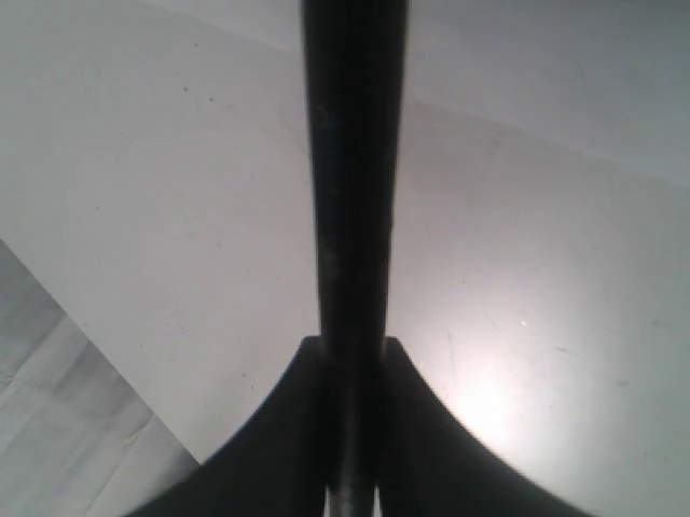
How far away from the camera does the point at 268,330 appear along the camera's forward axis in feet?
0.845

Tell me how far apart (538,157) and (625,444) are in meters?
0.119

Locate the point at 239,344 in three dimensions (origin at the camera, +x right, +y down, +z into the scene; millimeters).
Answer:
(-57, 60, 292)

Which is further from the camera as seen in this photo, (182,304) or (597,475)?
(182,304)

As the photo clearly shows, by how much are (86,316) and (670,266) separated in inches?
15.78

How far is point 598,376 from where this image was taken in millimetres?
159

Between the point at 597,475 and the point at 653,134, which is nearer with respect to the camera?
the point at 653,134

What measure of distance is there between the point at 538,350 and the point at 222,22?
12.9 cm

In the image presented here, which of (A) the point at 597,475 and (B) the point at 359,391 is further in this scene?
(A) the point at 597,475

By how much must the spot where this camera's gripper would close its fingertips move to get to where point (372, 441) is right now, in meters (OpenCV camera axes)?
(0.002, -0.002, -0.044)

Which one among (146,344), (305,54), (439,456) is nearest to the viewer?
(439,456)

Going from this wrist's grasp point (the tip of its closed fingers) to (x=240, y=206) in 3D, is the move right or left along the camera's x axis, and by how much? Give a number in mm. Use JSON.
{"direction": "left", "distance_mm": 38}

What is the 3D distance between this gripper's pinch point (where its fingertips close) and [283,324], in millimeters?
128

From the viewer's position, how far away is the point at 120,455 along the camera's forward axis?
2.287ft

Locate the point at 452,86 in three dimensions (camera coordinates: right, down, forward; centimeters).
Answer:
(2.3, -3.1, 11.1)

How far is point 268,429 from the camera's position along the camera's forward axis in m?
0.079

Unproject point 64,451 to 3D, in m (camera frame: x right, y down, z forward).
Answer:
(-0.310, 0.242, 0.595)

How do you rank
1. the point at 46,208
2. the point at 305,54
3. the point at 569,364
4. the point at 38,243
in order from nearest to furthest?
the point at 305,54, the point at 569,364, the point at 46,208, the point at 38,243

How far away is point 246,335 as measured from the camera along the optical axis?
277 millimetres

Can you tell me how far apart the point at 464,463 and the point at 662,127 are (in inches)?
2.76

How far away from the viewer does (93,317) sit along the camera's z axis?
40.4 centimetres

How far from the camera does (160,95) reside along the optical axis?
6.40 inches

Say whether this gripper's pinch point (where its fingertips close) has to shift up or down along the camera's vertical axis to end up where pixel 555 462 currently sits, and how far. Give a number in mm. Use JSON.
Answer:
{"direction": "down", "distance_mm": 58}

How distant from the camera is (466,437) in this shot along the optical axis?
7.8 cm

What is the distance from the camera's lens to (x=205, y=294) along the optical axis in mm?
263

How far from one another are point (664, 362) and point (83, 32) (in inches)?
7.35

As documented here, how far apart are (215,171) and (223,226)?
31 millimetres
